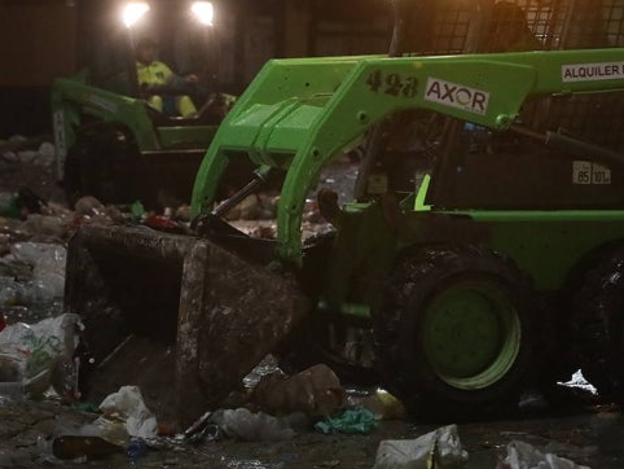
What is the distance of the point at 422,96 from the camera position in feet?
25.9

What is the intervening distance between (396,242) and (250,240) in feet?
2.10

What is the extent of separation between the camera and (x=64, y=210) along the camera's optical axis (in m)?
16.8

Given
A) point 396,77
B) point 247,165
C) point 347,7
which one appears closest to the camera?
point 396,77

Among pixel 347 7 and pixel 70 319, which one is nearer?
pixel 70 319

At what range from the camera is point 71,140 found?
60.8 ft

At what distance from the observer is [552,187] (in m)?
8.44

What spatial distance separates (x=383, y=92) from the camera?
25.7 ft

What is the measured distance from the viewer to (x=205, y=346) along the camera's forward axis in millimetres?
7651

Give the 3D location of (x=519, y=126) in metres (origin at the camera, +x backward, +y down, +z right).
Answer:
(-8.19, -0.47, 0.90)

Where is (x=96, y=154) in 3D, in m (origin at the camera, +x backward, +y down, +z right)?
(-17.41, -0.74, -2.00)

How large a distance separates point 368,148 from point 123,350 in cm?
149

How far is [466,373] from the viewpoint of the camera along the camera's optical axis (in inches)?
318

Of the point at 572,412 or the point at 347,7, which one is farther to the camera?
the point at 347,7

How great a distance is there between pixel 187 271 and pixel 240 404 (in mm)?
778

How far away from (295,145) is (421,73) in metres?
0.67

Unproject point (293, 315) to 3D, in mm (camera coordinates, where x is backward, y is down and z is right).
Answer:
(-7780, 334, -78)

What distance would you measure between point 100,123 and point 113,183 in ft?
2.40

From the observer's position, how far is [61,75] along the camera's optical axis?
1271 inches

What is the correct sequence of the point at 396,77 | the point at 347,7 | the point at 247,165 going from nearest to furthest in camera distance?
the point at 396,77 < the point at 247,165 < the point at 347,7

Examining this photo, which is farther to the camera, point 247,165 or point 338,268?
point 247,165

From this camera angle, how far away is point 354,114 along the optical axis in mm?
7803

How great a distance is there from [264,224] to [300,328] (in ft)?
23.7
